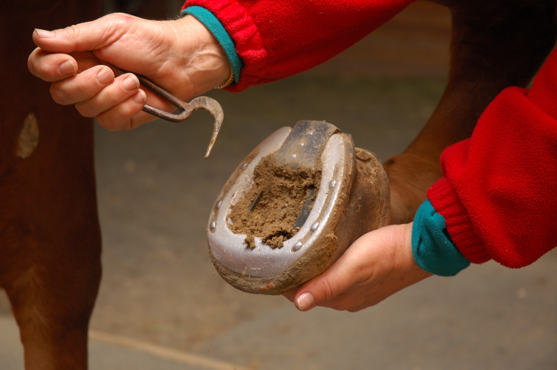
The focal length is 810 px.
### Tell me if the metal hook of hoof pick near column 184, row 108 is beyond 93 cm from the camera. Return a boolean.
false

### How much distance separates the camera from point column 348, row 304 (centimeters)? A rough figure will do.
72

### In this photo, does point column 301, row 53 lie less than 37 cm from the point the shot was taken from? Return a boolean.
false

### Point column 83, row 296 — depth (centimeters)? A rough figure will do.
88

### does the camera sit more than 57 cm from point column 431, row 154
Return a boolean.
true

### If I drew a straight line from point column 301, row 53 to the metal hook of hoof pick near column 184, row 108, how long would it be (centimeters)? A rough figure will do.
14

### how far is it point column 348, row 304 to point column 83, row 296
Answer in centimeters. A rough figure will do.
32

